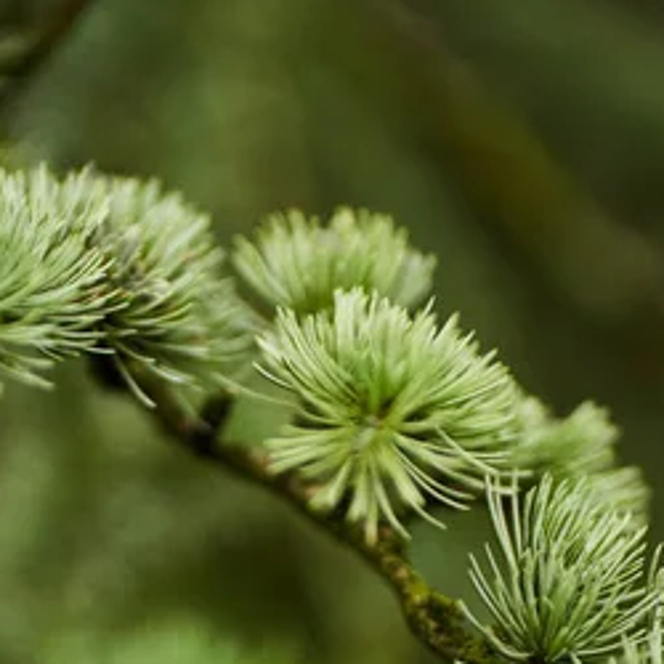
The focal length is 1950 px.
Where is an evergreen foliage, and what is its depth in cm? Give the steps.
Location: (386, 407)
Edges: (261, 341), (505, 466)
Apparent span = √((505 - 261)² + (466 - 341)²) = 274 px
Actual span ≈ 4.8 cm
Depth = focal length × actual span / apparent span = 1950 × 4.8 / 274 = 34.2 cm
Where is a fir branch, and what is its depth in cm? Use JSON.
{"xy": [413, 593], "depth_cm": 35.1}
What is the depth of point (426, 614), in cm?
35.0
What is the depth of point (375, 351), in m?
0.344
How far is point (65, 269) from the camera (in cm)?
35.0
